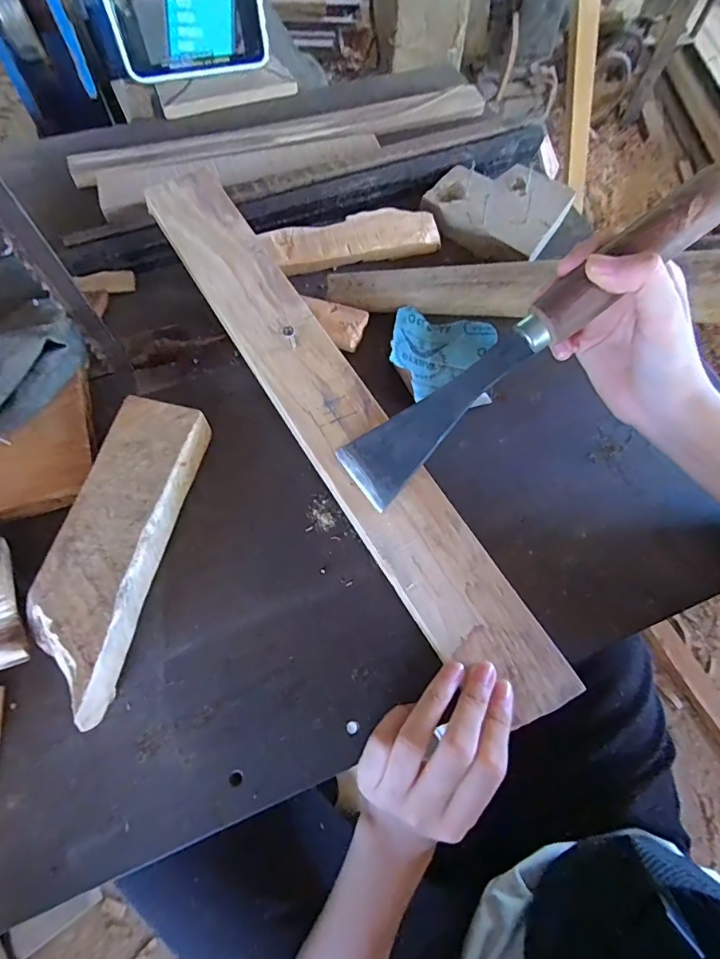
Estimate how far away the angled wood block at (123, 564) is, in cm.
30.0
